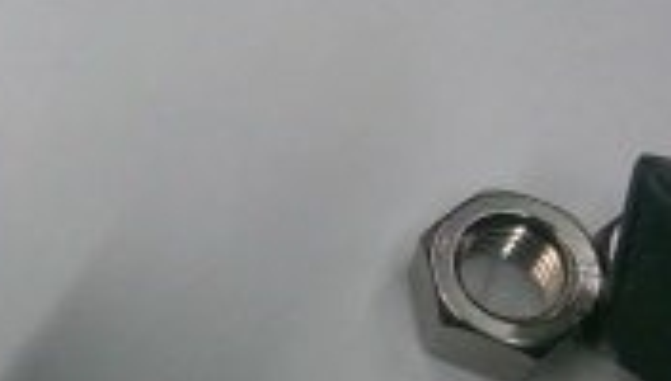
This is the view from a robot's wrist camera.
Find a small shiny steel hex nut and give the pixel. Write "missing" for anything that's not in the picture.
<505, 283>
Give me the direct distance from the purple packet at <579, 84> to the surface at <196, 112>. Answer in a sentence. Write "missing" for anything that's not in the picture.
missing
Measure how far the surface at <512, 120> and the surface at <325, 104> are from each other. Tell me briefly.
Best guess: 2.8 centimeters.
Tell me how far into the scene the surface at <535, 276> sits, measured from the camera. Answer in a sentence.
The camera is 11.7 centimeters from the surface at <535, 276>.
